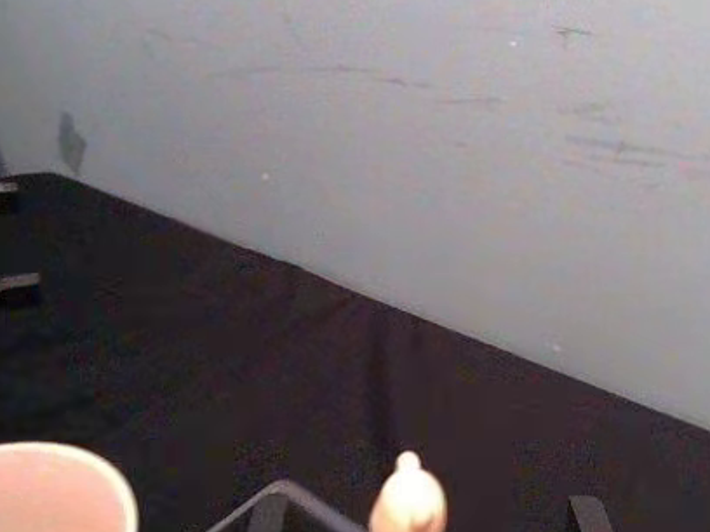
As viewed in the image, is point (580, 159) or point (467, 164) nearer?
point (580, 159)

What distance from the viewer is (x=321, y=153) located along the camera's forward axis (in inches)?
21.65

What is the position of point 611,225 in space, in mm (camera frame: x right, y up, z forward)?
(155, 25, 407)

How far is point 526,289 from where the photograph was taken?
466mm

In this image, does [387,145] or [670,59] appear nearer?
[670,59]

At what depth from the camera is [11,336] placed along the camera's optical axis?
1.750 ft

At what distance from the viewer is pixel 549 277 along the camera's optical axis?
0.450 meters

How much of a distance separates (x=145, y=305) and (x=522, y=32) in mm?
359

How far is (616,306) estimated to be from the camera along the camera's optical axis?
42.4 centimetres

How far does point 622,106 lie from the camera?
37.6cm

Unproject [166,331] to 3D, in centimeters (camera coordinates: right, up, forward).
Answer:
(-14.3, -5.0, 53.0)

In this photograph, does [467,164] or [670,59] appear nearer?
[670,59]

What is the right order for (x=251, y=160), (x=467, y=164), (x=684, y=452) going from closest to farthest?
(x=684, y=452), (x=467, y=164), (x=251, y=160)

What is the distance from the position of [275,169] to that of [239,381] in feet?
0.671

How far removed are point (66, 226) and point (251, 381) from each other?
359mm

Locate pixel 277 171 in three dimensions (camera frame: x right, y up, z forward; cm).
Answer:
(-6.5, 8.0, 59.3)

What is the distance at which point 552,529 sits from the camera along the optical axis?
0.346 metres

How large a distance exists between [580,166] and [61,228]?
53.4 cm

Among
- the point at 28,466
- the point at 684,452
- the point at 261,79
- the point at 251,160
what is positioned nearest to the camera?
the point at 28,466

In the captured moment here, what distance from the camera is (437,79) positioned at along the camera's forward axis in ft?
1.480

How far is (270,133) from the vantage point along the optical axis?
1.907ft

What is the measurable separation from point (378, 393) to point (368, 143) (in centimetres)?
18.6

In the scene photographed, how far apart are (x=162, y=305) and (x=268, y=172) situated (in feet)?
0.472
